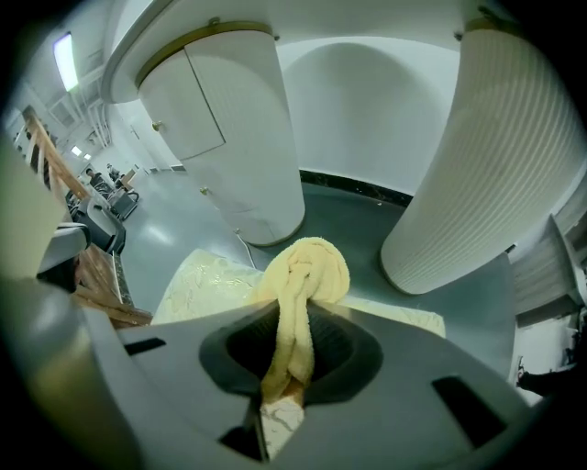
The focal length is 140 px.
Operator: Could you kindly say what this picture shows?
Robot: It shows a wide-angle view of a gripper holding a yellow cloth in front of rounded white furniture in an indoor room.
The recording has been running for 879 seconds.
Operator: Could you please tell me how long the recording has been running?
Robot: 879 seconds.
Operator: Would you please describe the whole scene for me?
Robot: A dark gripper in the foreground holds a soft yellow cloth, with a pale yellow item lying behind it. Beyond are curved white furniture pieces on a grey-green floor. The left background opens into a bright room with ceiling lights and cluttered equipment.
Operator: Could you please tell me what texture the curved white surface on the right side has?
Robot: It has vertical ribs or grooves running along it.
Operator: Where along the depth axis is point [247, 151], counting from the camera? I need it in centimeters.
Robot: around 30.0 centimetres
